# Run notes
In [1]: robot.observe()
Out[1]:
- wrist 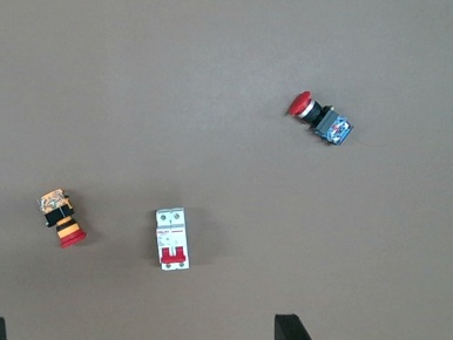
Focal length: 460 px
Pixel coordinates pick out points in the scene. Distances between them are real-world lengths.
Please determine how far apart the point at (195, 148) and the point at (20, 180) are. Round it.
25cm

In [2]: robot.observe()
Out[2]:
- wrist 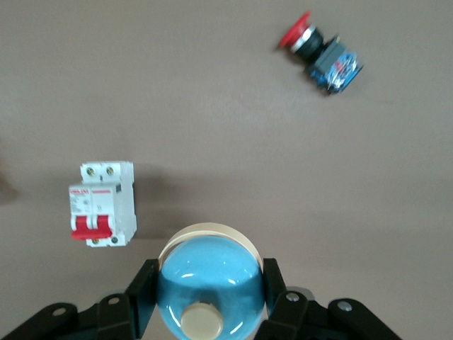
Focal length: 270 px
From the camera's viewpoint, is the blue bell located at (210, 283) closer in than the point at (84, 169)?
Yes

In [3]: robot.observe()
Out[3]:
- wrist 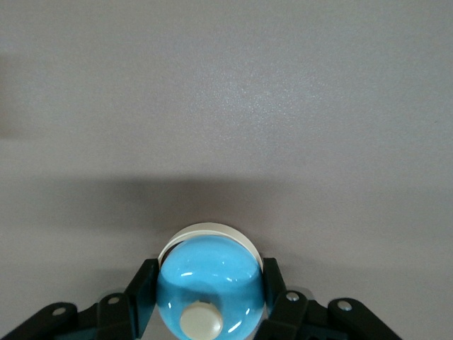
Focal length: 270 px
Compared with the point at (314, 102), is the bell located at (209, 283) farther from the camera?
No

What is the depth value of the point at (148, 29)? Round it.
15cm

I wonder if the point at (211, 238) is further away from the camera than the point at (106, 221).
No

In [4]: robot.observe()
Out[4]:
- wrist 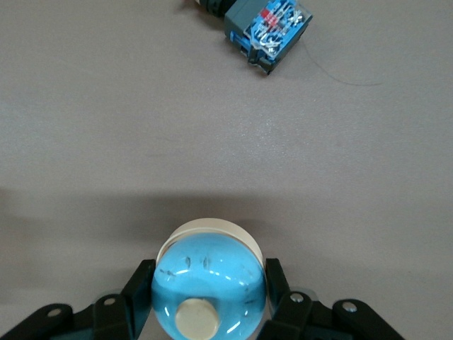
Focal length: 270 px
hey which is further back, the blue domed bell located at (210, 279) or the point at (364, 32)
The point at (364, 32)

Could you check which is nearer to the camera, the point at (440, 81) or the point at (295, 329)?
The point at (295, 329)

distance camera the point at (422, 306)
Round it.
18cm

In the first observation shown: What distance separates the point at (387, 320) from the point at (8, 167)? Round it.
57cm

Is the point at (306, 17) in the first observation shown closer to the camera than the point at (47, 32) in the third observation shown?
No

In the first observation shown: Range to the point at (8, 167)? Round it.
61cm

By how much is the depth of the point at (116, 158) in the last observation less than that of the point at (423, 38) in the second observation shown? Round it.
11cm

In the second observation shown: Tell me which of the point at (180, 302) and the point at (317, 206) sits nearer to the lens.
The point at (180, 302)

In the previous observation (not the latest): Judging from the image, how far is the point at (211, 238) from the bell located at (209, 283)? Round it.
2cm

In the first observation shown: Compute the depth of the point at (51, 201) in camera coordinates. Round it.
59cm

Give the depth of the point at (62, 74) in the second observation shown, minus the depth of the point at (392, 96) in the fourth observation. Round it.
10cm

